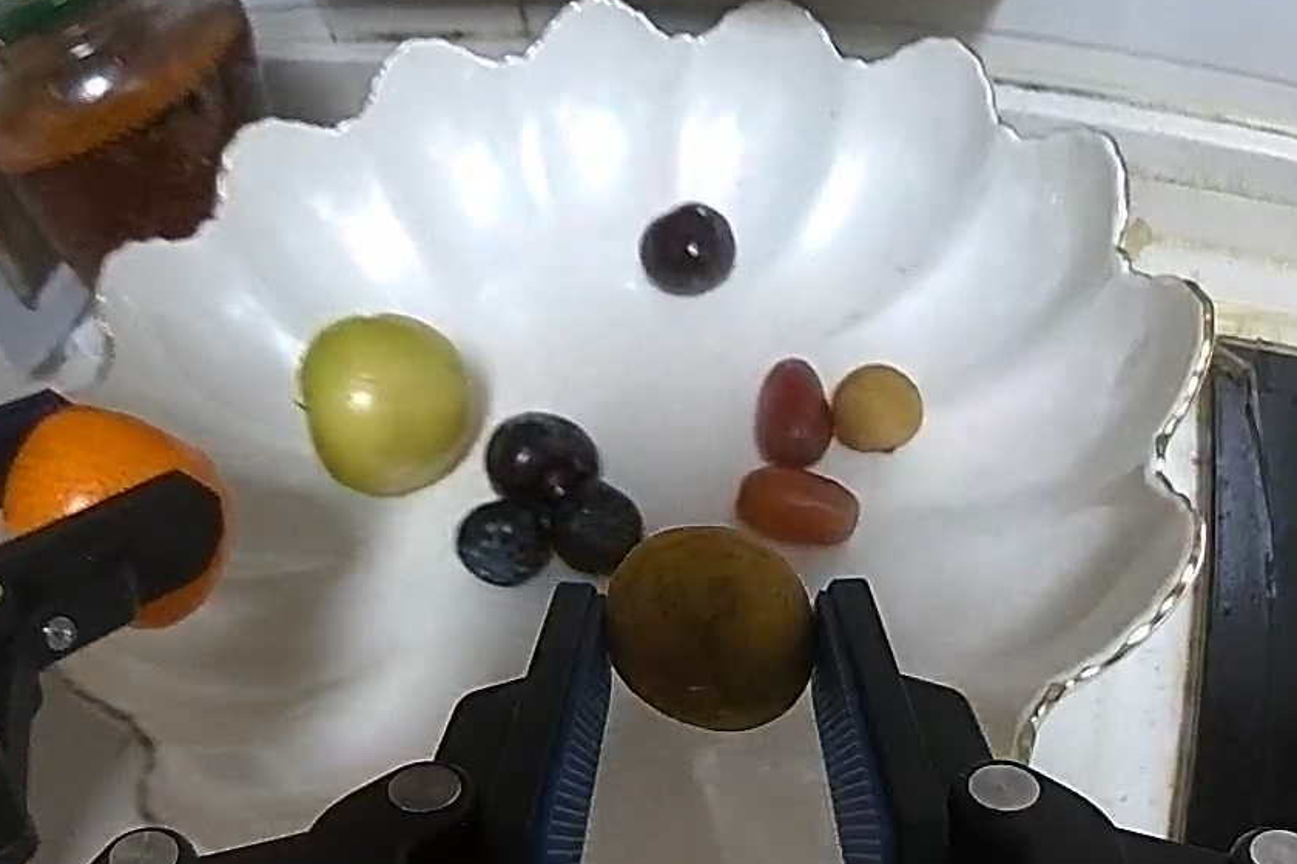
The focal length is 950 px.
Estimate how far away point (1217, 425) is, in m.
0.242
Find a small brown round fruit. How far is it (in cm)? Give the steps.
Location: (708, 610)
Edge pixels: (608, 628), (811, 628)
Apparent size = 811 - 608 = 203 px
True size ~ 2.5 cm
Distance from the camera = focal length * true size / apparent size = 950 * 2.5 / 203 = 11.7 cm
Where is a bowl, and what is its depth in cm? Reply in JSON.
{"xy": [485, 199], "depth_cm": 30.8}
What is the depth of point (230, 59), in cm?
26.8
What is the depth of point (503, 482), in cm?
22.8
